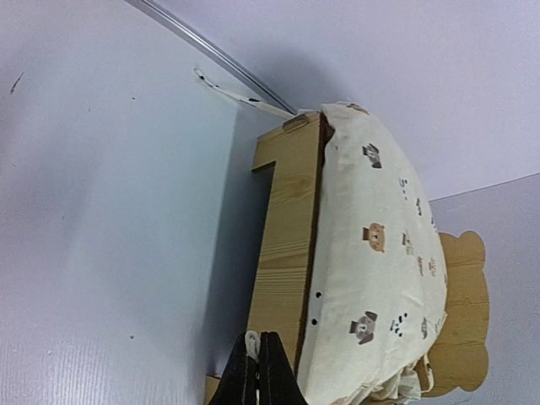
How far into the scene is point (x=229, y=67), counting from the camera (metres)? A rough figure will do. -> 0.42 metres
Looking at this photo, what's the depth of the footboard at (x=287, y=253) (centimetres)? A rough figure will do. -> 28 centimetres
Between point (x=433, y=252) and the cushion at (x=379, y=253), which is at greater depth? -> point (x=433, y=252)
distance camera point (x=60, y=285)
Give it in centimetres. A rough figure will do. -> 19 centimetres
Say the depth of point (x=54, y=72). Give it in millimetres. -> 218 millimetres
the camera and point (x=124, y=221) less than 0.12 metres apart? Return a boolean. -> false
